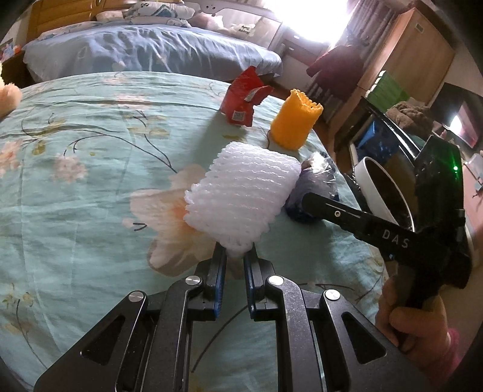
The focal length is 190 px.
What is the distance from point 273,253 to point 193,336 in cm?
9.0

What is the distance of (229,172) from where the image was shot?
116mm

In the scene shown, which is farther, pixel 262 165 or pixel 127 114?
pixel 127 114

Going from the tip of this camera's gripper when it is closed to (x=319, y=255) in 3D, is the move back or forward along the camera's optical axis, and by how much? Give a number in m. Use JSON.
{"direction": "forward", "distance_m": 0.031}

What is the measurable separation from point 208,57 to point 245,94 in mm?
561

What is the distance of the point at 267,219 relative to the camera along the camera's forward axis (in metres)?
0.109

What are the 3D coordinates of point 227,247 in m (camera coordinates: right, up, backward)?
(-0.003, -0.028, -0.105)

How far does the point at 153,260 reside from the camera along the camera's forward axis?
0.112m

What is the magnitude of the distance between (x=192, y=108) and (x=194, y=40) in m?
0.527

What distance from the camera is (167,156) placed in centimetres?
16.9

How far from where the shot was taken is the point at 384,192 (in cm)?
35.7

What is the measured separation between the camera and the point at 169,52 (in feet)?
1.370

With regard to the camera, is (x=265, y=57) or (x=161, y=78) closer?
(x=161, y=78)

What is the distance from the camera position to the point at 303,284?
0.138 m

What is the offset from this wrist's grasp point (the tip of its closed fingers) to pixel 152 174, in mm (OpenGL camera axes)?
(-70, 56, -21)

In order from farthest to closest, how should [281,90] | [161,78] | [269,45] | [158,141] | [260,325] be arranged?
1. [281,90]
2. [269,45]
3. [161,78]
4. [158,141]
5. [260,325]

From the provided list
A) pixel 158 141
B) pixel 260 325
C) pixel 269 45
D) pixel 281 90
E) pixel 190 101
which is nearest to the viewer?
pixel 260 325

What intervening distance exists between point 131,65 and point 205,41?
0.390 metres

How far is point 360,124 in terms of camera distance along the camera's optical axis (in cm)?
100.6

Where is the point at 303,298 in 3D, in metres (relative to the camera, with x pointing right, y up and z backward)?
(0.029, -0.040, -0.064)

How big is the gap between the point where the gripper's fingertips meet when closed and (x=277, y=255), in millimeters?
43

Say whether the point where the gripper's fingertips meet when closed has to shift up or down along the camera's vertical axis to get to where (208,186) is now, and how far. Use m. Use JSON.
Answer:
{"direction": "up", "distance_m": 0.042}

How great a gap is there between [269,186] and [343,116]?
207.9cm

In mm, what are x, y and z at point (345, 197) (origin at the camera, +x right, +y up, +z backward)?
(171, 1, -244)

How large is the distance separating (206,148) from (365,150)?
41.58 inches

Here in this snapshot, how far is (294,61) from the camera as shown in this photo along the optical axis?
6.393 feet

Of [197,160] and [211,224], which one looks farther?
[197,160]
